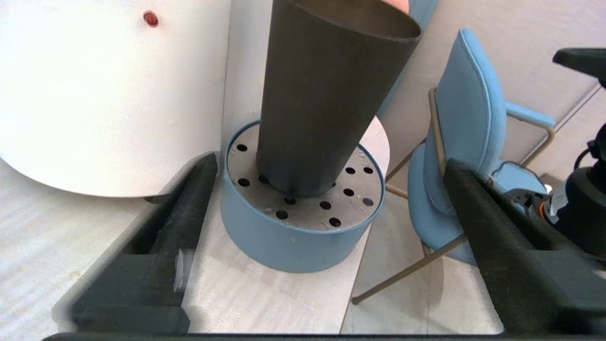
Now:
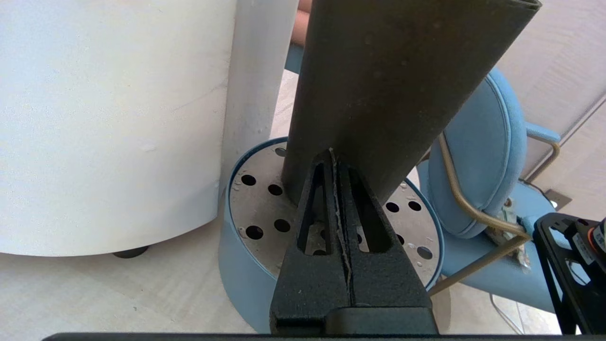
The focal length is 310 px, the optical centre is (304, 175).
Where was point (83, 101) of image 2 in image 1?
[132, 91]
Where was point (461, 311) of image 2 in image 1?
[454, 286]
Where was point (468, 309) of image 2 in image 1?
[460, 285]
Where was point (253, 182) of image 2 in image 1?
[245, 149]
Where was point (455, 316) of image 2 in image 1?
[447, 290]
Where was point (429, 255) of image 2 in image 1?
[369, 203]
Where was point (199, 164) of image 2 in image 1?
[206, 135]
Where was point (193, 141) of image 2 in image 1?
[202, 118]
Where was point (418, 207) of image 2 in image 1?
[371, 171]
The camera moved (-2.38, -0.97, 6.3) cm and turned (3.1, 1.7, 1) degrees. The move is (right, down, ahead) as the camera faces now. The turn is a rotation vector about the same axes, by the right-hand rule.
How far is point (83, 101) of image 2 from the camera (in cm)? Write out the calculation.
Same point in image 1: (132, 91)
Lens distortion: small
With the camera's turn undone = (132, 91) rotated by (-3.1, -1.7, -1) degrees = (121, 111)
Parallax in x = 121 - 83 = 38 px
Pixels from centre = 121 - 304 = -183 px
Depth = (focal length * move right - pixels from centre * move ahead) / parallax = (310 * (-2.38) - (-183) * 6.3) / 38 = (-737.8 - (-1152.9)) / 38 = 415.1 / 38 = 10.9 cm
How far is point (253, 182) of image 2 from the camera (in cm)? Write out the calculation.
Same point in image 1: (245, 149)
Lens distortion: small
With the camera's turn undone = (245, 149) rotated by (-3.1, -1.7, -1) degrees = (235, 167)
Parallax in x = 235 - 253 = -18 px
Pixels from centre = 235 - 304 = -69 px
Depth = (focal length * move right - pixels from centre * move ahead) / parallax = (310 * (-2.38) - (-69) * 6.3) / (-18) = (-737.8 - (-434.7)) / (-18) = -303.1 / (-18) = 16.8 cm
